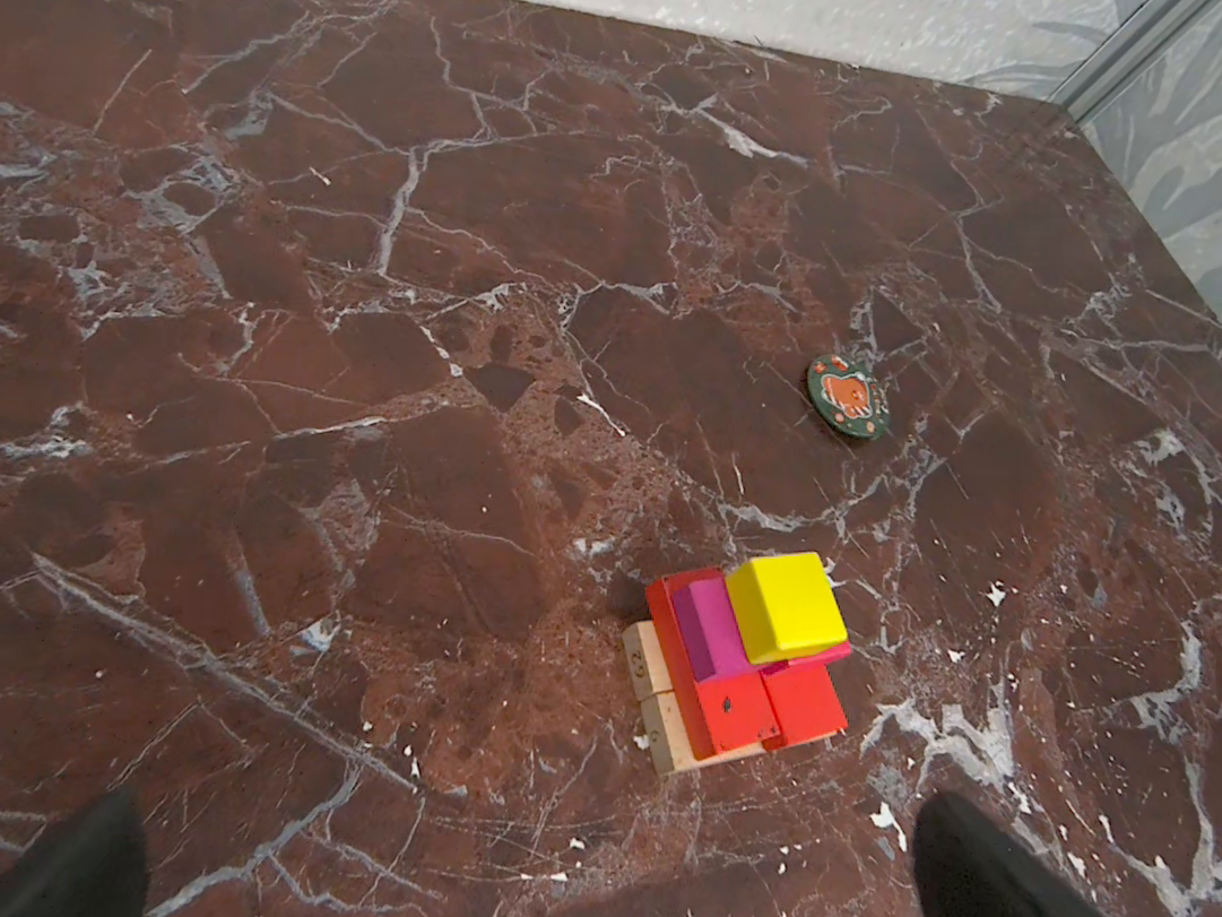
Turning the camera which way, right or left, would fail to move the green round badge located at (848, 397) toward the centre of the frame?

Left.

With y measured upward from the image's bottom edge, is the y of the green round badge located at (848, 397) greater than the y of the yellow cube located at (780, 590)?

Yes.

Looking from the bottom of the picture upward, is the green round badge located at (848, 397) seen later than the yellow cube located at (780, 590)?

Yes.

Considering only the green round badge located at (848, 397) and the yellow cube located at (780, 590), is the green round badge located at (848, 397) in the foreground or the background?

The background.

